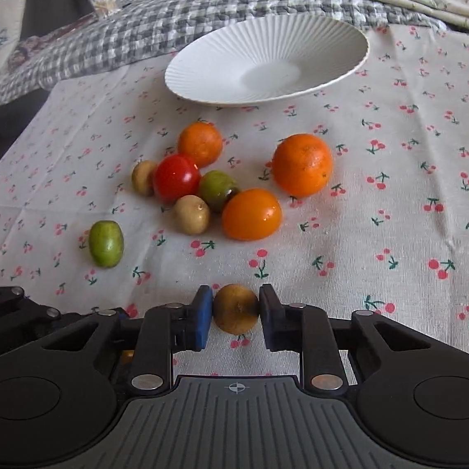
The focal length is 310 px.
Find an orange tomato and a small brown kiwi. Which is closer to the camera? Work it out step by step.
Orange tomato: at (251, 214), depth ≈ 18.7 cm
Small brown kiwi: at (236, 309), depth ≈ 13.9 cm
Comparison: 13.9 < 18.7
Closer to the camera: small brown kiwi
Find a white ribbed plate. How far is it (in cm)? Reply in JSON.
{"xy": [344, 41], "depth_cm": 27.7}
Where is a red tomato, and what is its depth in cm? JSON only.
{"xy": [177, 177], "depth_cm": 22.0}
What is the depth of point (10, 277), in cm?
24.0
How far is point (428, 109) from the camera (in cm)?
23.2
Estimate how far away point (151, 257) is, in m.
0.211
